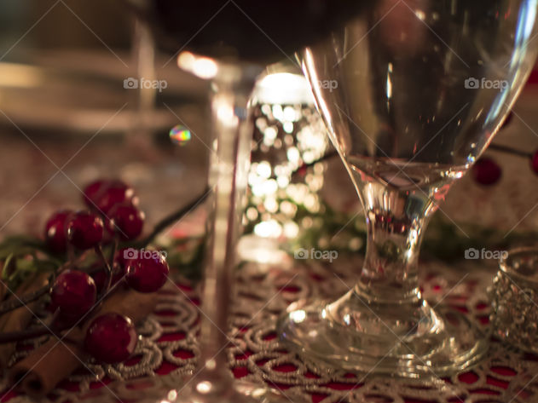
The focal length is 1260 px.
- Find the distance between the wine glass stem at <225, 215> and the camera.
- 32.3 centimetres.
- Find the distance between the cinnamon stick at <71, 346> and the camera.
- 34.8 centimetres.
- Find the distance between the red berry at <111, 338> and the camera.
- 34.1 centimetres.
- Teleop here, how wide is the red berry at <111, 338> so I can set the jaws?
- I'd say 1.4 centimetres.
- dist the red berry at <111, 338> to the wine glass stem at <225, 215>?
- Around 4.8 centimetres.
- Please estimate the real-world length of the wine glass stem at <225, 215>, taking its longest visible dimension.
- 7.9 centimetres end to end.
